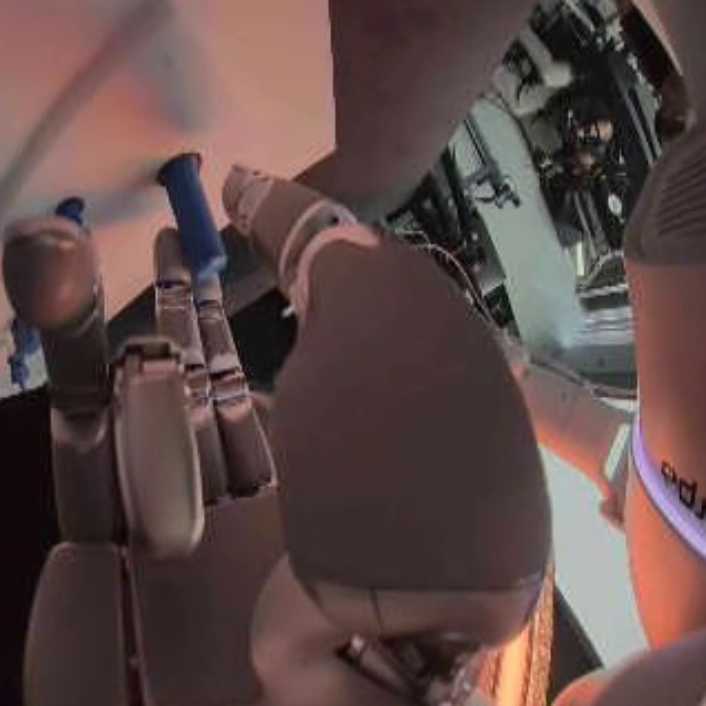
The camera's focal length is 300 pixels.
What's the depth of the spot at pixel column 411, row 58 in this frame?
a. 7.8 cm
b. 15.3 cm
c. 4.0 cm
b

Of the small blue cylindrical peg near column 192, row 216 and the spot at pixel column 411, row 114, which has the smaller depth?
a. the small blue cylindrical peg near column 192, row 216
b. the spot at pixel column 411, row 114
a

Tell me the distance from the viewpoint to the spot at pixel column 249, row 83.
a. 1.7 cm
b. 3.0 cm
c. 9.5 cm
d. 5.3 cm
c

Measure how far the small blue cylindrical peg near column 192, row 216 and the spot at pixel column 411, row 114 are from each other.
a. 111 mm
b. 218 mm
b

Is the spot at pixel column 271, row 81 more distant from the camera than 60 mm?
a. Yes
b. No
a

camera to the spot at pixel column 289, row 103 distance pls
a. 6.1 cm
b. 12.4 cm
b

